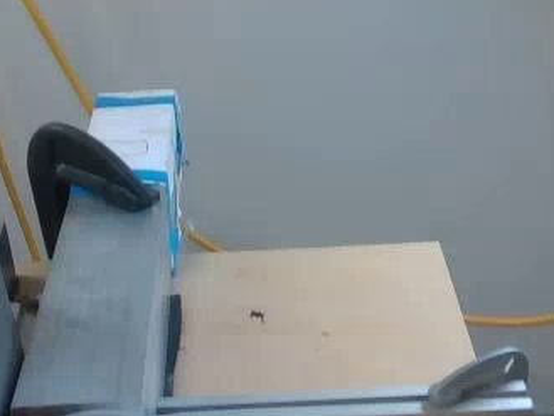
I'd like to know the distance between the spot at (239, 224) and the spot at (410, 128). In metres, please. Reply in plain English. Measured in 3D, the distance from the spot at (239, 224) to the spot at (410, 128) is 0.27 m.
I'd like to know the distance between the spot at (384, 221) and the spot at (47, 31). In metres, please. Reply in plain English. Measured in 3D, the distance from the spot at (384, 221) to the spot at (47, 31) is 0.52 m.
I'd like to know the distance between the spot at (531, 194) and the spot at (128, 170). In metres, please. Reply in plain English. Measured in 3D, the distance from the spot at (531, 194) to the spot at (128, 170) is 0.77 m.
